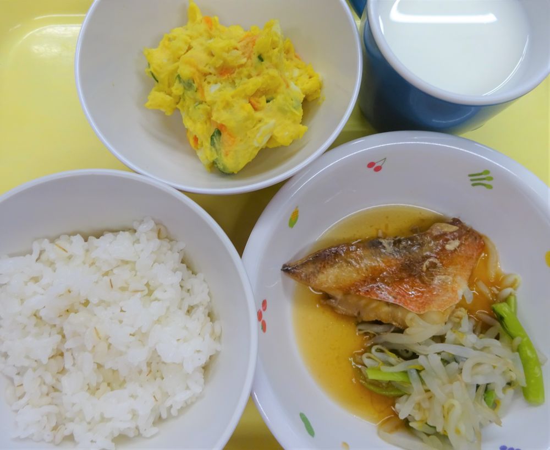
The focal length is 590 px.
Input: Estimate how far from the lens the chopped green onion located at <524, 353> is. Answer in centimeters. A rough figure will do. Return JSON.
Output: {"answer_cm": 26}
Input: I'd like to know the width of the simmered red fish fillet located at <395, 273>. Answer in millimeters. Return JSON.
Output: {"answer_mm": 40}
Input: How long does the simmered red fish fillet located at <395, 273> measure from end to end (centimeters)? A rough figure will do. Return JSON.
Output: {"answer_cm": 9}
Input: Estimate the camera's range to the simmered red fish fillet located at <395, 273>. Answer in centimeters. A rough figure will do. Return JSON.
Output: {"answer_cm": 27}
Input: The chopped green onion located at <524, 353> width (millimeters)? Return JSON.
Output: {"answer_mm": 7}
